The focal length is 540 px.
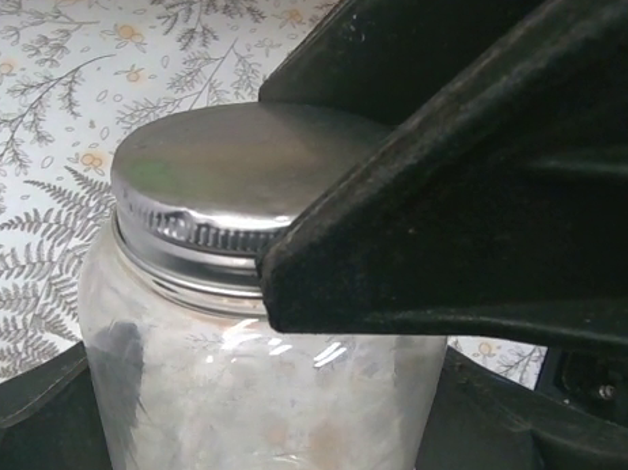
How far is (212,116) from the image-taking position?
0.102 metres

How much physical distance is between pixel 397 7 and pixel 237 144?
4.4 centimetres

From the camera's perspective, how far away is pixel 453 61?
0.372ft

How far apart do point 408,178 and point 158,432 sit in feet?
0.200

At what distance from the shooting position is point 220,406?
0.259 ft

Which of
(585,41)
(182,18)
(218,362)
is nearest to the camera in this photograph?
(585,41)

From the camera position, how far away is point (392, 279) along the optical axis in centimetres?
6.4

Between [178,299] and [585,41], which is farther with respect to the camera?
[178,299]

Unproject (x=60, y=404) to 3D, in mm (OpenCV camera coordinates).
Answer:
(-45, 30, 90)

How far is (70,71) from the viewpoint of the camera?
0.388 m

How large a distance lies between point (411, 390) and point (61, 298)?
0.967 ft

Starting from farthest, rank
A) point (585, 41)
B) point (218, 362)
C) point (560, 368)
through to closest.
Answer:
point (560, 368) > point (218, 362) > point (585, 41)

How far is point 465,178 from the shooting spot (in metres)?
0.057

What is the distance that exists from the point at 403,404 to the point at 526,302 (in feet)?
0.098

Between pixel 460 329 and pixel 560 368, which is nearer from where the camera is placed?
pixel 460 329

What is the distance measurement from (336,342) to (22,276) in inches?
12.22

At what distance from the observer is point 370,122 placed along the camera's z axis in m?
0.113

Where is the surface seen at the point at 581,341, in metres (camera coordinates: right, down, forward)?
(0.033, 0.013, 0.068)

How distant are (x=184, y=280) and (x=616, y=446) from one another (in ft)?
0.199

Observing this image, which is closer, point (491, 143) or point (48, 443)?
point (491, 143)

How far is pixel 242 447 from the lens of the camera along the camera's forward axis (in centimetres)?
8.2

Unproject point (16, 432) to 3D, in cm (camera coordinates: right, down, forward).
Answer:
(-4.4, 2.9, 7.4)

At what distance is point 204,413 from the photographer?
80mm
